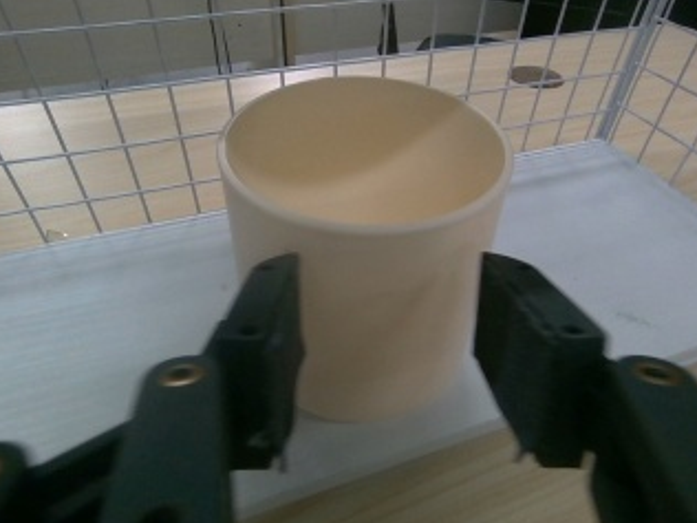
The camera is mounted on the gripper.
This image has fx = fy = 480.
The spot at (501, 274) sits 9.3 cm from the camera.
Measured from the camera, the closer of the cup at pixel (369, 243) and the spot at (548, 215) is the cup at pixel (369, 243).
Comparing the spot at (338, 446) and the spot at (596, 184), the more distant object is the spot at (596, 184).
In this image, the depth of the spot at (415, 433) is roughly 16.8 cm.
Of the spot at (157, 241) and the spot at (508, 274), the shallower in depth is the spot at (508, 274).
